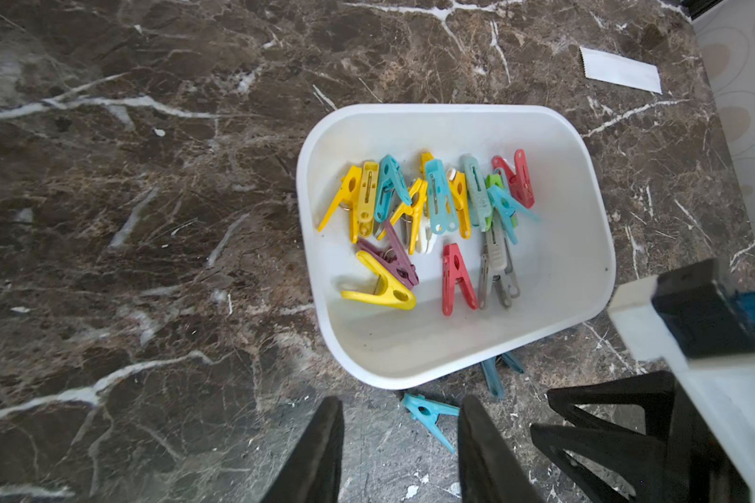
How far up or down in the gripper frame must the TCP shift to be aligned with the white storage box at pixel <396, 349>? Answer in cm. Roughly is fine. 8 centimeters down
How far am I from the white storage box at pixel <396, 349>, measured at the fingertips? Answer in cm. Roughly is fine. approx. 14 centimeters
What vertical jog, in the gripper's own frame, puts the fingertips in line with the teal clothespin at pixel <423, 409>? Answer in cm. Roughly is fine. 13 centimeters down
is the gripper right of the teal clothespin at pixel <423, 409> nope
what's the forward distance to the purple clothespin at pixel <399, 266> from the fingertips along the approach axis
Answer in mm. approx. 148 millimeters
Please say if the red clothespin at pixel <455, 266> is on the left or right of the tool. right
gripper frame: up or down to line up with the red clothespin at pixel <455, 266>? down
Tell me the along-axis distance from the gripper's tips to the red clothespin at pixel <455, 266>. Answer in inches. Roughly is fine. approx. 7 inches
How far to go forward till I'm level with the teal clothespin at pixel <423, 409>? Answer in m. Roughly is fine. approx. 0.10 meters
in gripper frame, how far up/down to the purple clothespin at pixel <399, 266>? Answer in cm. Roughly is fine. 4 centimeters down
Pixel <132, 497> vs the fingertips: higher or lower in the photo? lower
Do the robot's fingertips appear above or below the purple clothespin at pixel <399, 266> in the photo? below
